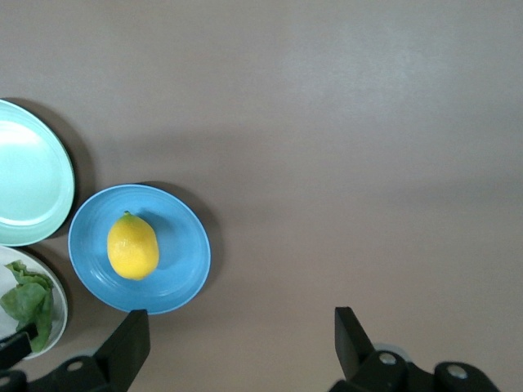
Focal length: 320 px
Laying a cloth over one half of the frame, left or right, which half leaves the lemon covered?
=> left
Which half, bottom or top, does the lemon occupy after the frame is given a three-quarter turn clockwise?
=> bottom
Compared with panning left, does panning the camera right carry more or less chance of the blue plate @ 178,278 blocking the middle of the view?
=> less
